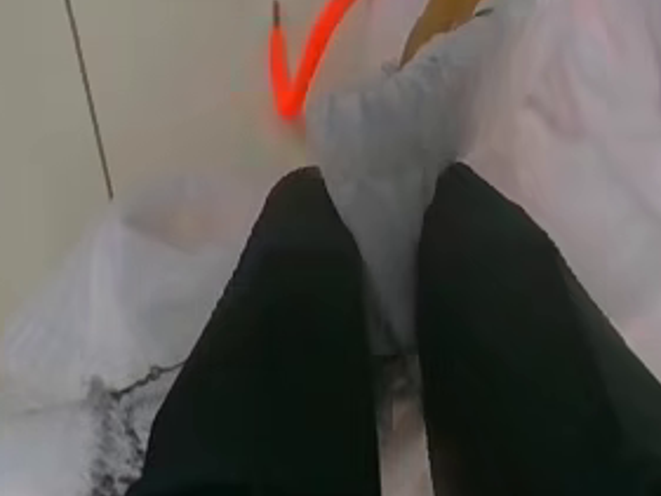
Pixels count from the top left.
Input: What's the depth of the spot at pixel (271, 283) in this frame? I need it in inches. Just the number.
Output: 2.8
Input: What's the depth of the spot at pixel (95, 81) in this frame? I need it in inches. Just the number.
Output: 12.0
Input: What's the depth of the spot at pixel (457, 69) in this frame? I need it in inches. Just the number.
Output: 3.3
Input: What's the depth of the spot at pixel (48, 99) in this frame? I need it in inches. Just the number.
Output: 12.4
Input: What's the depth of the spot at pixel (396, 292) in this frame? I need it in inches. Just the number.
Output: 3.1
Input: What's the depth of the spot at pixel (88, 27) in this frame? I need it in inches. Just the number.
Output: 12.2
